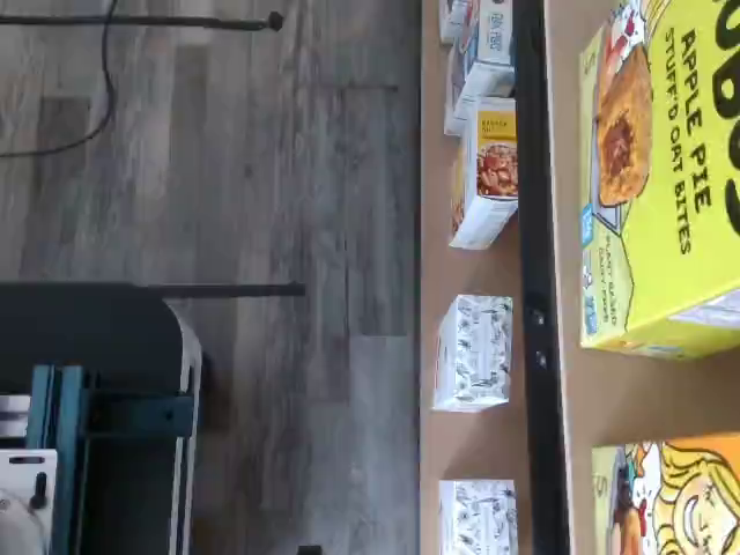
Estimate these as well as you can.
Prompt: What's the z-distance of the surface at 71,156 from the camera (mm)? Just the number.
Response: 1092

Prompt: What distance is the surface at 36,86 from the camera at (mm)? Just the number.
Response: 1114

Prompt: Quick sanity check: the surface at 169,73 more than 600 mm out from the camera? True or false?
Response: true

